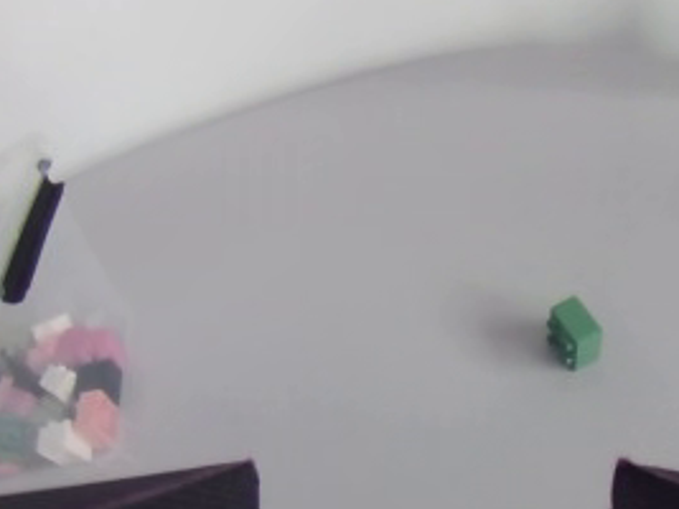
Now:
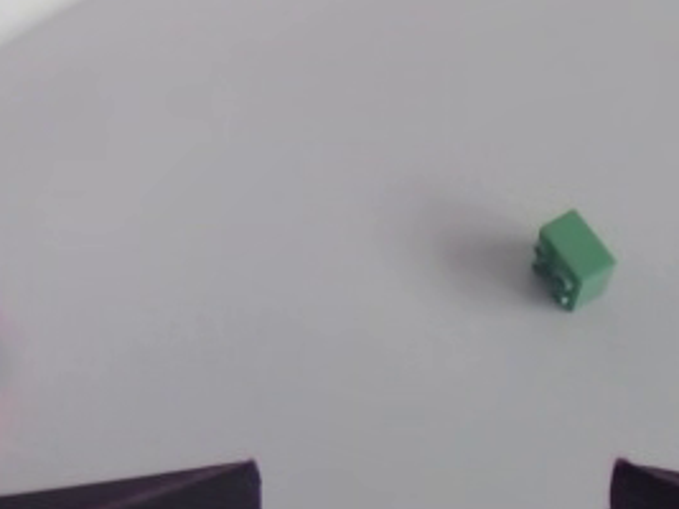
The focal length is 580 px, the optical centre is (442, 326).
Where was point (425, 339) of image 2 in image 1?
[468, 389]
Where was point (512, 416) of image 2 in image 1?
[527, 442]
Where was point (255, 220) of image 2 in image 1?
[348, 303]
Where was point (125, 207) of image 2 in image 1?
[246, 288]
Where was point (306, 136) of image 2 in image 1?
[388, 247]
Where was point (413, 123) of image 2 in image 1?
[467, 241]
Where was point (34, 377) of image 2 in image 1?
[160, 403]
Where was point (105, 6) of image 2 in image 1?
[224, 131]
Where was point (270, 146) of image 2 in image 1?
[361, 252]
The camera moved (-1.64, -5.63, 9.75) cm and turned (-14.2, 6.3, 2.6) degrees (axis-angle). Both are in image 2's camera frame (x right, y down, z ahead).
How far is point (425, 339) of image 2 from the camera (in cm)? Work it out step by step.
Same point in image 1: (468, 389)
Lens distortion: small
Corrected for the turn = (468, 389) rotated by (14.2, -6.3, -2.6) degrees = (403, 245)
Disparity in y = 245 - 339 = -94 px
Pixels from centre = 245 - 326 = -81 px
Depth = (focal length × move down - pixels from centre × move ahead) / disparity = (580 × (-5.63) - (-81) × 9.75) / (-94) = (-3265.4 - (-789.75)) / (-94) = -2475.65 / (-94) = 26.3 cm
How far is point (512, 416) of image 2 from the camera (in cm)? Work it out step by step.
Same point in image 1: (527, 442)
Lens distortion: small
Corrected for the turn = (527, 442) rotated by (14.2, -6.3, -2.6) degrees = (463, 294)
Disparity in y = 294 - 416 = -122 px
Pixels from centre = 294 - 326 = -32 px
Depth = (focal length × move down - pixels from centre × move ahead) / disparity = (580 × (-5.63) - (-32) × 9.75) / (-122) = (-3265.4 - (-312)) / (-122) = -2953.4 / (-122) = 24.2 cm
